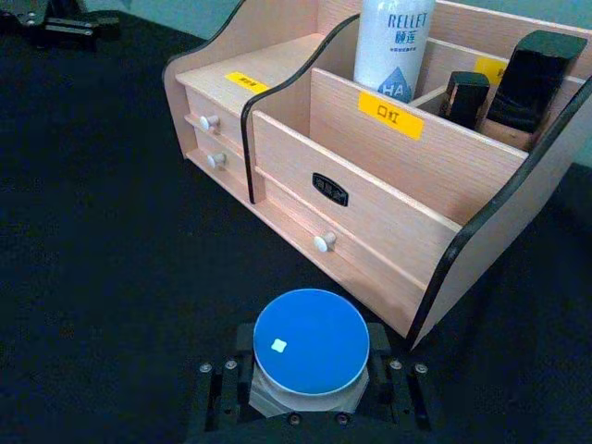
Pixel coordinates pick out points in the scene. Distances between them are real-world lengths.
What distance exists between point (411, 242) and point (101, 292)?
21.0cm

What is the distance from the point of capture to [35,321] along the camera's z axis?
0.24 m

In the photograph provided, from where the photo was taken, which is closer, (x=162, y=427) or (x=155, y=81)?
(x=162, y=427)

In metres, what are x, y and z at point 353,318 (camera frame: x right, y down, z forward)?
(0.025, 0.040, 0.149)

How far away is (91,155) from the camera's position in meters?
0.38

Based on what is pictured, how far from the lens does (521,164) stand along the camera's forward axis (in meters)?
0.19

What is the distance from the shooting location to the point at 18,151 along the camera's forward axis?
0.38m

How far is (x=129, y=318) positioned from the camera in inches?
9.42

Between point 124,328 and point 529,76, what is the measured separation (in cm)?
27.5

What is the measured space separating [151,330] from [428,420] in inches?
7.04

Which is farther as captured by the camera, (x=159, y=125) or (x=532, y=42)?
(x=159, y=125)

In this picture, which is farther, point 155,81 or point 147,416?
point 155,81

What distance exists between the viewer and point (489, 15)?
262 millimetres

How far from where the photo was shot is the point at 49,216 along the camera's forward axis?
0.31 metres

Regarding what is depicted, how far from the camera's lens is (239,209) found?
0.31 metres

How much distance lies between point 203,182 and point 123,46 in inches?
16.72

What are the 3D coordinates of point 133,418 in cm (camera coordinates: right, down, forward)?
(-8.7, 10.7, 19.6)

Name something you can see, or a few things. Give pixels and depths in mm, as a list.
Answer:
- watermelon frost [311, 340]: 145 mm
